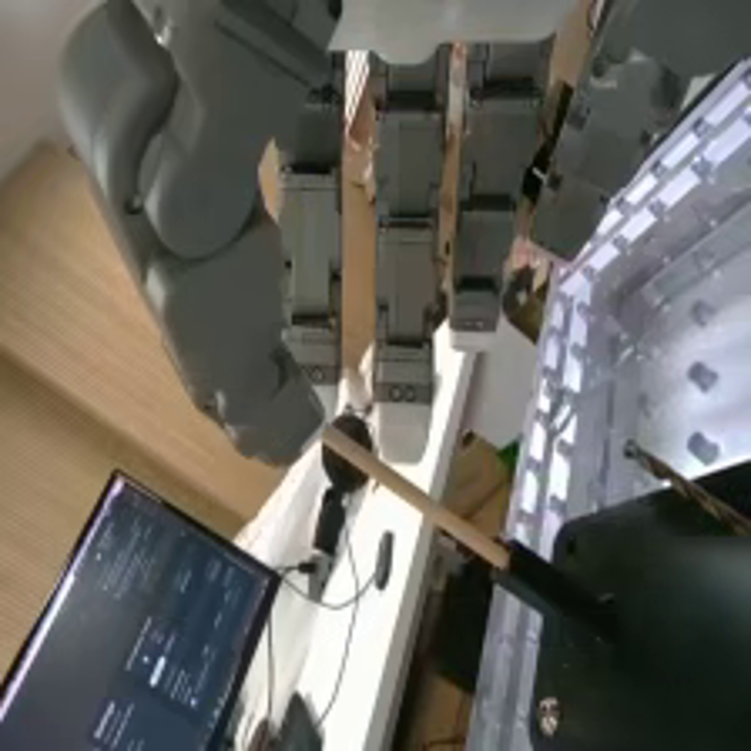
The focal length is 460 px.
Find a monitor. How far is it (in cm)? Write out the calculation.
Location: (152, 628)
Edges: (48, 604), (232, 701)
Span in the image = √((232 − 48)² + (701 − 604)²) = 208 px
True span ≈ 31.5 cm
Distance = focal length × true span / span in the image = 460 × 31.5 / 208 = 69.7 cm
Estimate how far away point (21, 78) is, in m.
2.174
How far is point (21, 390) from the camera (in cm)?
229.2
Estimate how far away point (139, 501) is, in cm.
78.9
